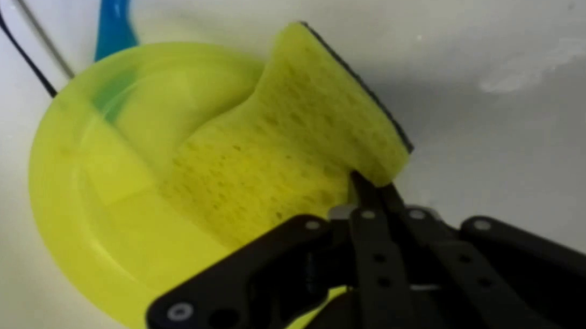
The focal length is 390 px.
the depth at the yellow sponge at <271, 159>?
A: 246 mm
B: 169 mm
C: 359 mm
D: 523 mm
B: 169 mm
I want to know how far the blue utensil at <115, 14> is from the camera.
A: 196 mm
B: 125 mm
A: 196 mm
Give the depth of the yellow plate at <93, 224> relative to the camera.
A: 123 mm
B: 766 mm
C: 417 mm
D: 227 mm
D: 227 mm
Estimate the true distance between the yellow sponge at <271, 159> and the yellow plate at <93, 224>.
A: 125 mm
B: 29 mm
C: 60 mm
A: 125 mm
